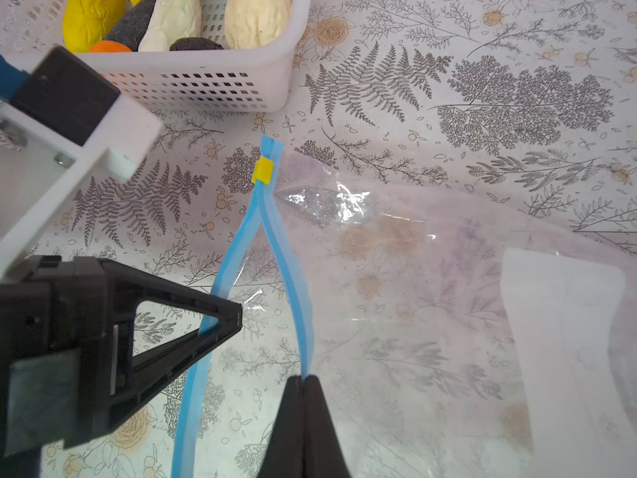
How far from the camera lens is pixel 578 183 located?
0.855ft

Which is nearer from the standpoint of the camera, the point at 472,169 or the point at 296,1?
the point at 296,1

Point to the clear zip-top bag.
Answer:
(429, 292)

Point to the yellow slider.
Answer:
(263, 169)

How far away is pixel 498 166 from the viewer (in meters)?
0.271

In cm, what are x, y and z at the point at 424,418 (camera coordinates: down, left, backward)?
(13.0, -8.1, -22.7)

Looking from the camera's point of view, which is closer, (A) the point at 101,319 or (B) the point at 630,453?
(A) the point at 101,319

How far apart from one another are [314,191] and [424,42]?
0.200m

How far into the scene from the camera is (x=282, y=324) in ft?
0.830

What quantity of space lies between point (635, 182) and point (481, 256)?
0.145 meters

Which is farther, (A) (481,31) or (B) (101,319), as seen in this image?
(A) (481,31)

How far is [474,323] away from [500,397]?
0.052m

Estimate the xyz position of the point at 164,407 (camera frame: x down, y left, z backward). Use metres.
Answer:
(0.138, 0.135, -0.245)

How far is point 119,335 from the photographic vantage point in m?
0.122

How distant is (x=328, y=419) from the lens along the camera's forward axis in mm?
75

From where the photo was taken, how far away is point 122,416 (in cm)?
11.8

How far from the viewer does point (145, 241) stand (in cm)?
28.5

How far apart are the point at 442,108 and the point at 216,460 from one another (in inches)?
14.32

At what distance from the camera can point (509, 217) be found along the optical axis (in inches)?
10.19
